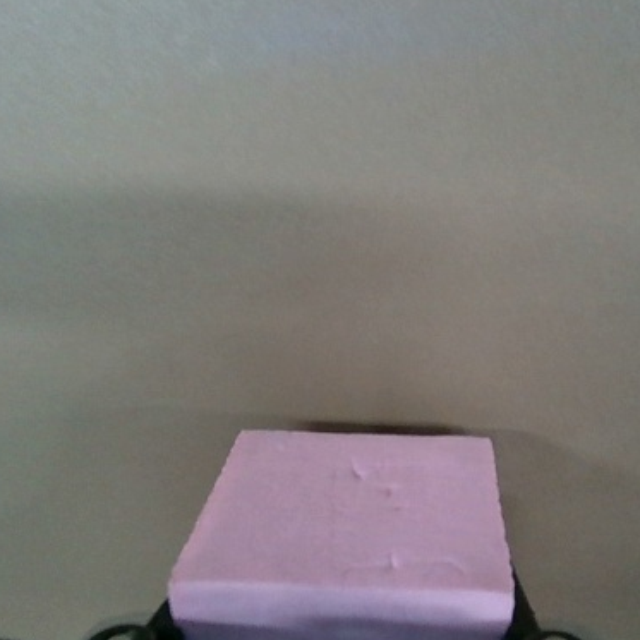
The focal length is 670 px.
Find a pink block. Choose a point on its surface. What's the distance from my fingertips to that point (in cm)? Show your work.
Where the fingertips would meet: at (356, 602), depth ≈ 16.4 cm
Pink block: at (342, 591), depth ≈ 11.6 cm
Ahead = object depth - fingertip depth = 11.6 - 16.4 = -4.8 cm
Right of the fingertips ≈ 0.1 cm
Down from the fingertips ≈ -2.0 cm
Straight-line distance = √(ahead² + right² + down²) = √((-4.8)² + 0.1² + (-2.0)²) = 5.2 cm
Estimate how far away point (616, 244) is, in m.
0.162
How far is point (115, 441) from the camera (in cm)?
19.3
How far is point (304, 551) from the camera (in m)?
0.122
